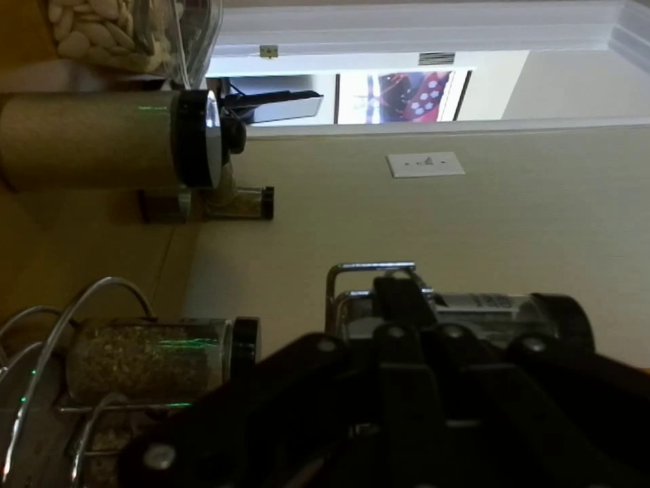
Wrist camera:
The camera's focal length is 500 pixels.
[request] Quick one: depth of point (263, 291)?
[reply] Roughly 0.561 metres.
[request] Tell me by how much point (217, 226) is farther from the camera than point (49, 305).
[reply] Roughly 0.402 metres.
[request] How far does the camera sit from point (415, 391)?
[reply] Roughly 0.097 metres.
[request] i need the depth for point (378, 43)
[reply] Roughly 1.380 metres.
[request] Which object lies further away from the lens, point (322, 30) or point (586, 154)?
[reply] Point (322, 30).
